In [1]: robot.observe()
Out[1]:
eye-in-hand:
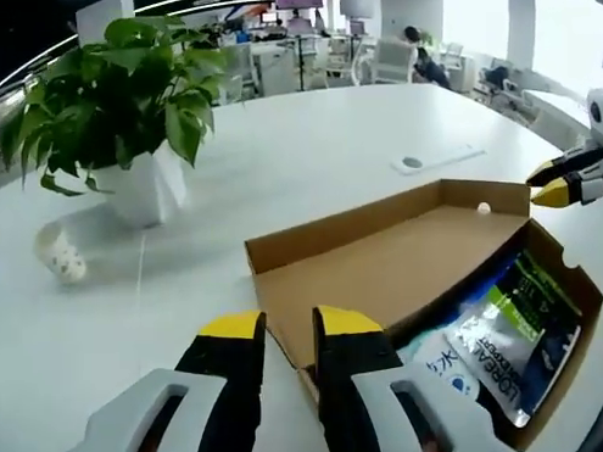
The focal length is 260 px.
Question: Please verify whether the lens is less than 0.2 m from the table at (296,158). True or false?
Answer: False

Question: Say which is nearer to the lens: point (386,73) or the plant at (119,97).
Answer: The plant at (119,97)

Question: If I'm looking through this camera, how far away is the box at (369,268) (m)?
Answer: 0.244 m

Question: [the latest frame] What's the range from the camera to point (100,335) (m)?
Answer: 0.224 m

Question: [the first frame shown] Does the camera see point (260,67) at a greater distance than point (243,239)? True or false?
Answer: True

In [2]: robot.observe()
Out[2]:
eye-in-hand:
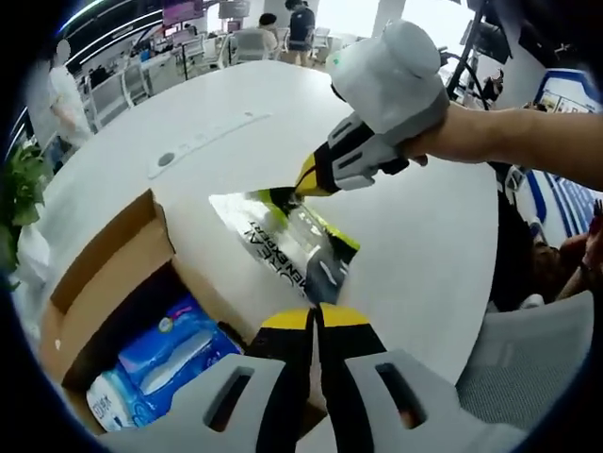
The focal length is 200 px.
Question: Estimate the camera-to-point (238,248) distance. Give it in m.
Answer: 0.225 m

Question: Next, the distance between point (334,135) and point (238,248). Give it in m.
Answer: 0.166 m

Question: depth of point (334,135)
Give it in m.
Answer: 0.193 m

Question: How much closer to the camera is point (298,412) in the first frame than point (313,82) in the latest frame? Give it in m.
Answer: 0.387 m

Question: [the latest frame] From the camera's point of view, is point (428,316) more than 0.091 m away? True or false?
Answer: True

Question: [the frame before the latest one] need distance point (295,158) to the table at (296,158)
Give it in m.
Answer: 0.005 m

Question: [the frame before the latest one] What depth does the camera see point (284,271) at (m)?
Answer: 0.276 m

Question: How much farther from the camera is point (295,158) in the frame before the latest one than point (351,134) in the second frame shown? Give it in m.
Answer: 0.321 m

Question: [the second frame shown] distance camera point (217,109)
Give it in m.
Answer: 0.414 m

